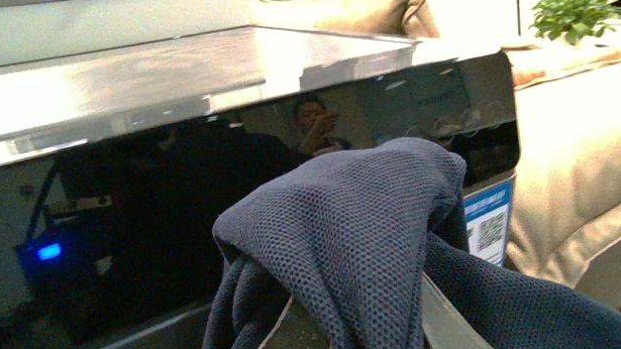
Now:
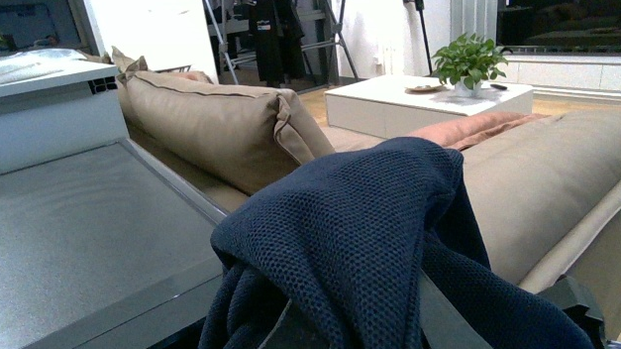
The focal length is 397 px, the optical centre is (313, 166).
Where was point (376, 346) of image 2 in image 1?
on the gripper
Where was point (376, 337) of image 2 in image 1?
on the gripper
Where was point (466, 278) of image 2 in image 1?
on the gripper
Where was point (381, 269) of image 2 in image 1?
on the gripper
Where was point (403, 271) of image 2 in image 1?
on the gripper
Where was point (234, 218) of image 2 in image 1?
on the gripper
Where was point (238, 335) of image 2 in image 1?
on the gripper
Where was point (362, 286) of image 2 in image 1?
on the gripper
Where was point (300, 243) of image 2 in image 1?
on the gripper
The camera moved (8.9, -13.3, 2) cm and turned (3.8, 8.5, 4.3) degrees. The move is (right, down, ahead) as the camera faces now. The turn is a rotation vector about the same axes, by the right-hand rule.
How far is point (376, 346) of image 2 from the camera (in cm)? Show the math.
In image 1: it moves with the camera, so can't triangulate
Depth ≈ 6.0 cm
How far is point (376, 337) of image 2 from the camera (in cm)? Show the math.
In image 1: it moves with the camera, so can't triangulate
Depth ≈ 6.0 cm
